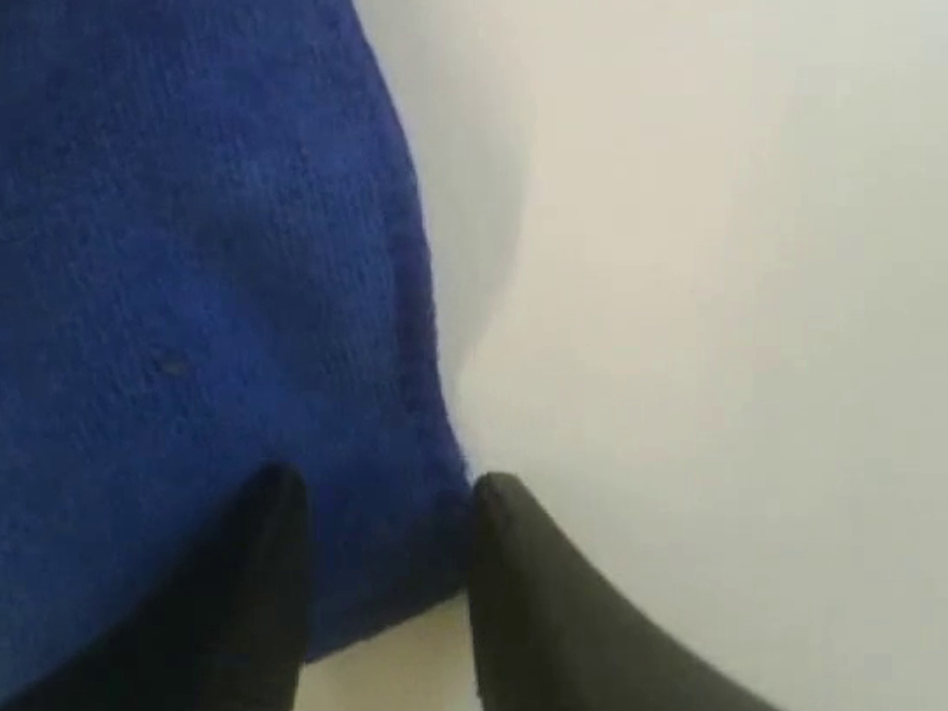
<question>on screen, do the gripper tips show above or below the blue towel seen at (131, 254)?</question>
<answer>Below</answer>
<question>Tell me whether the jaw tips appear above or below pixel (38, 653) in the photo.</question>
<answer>Above</answer>
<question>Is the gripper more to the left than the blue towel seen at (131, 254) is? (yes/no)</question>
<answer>No</answer>
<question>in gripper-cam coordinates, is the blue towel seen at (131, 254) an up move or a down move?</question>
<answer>up</answer>
